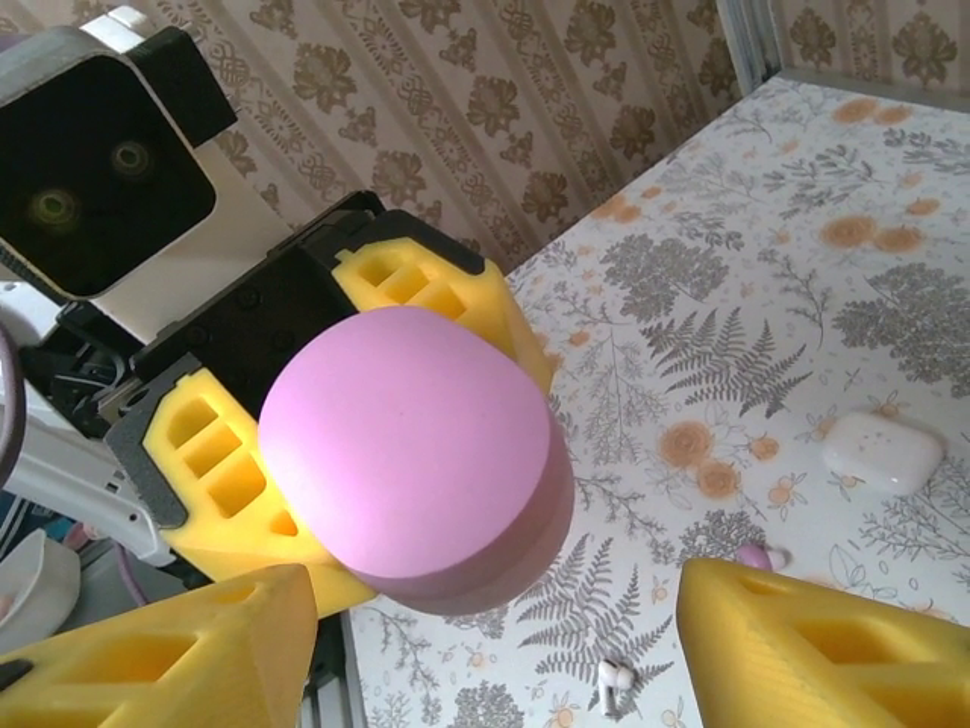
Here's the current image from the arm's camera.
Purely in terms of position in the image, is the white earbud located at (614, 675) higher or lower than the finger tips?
Lower

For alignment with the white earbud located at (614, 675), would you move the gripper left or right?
Right

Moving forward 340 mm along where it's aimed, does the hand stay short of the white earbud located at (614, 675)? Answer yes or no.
No

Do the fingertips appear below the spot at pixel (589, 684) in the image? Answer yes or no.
No

